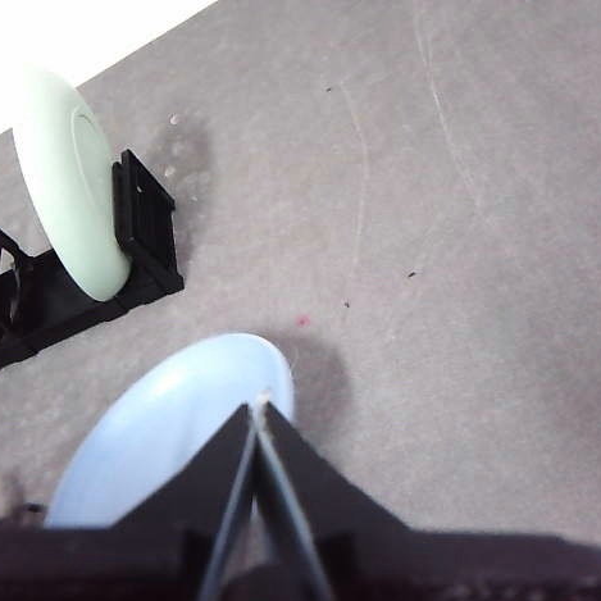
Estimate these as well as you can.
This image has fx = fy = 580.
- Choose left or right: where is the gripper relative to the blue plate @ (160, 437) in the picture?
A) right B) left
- A
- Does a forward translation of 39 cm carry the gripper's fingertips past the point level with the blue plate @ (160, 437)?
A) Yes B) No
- A
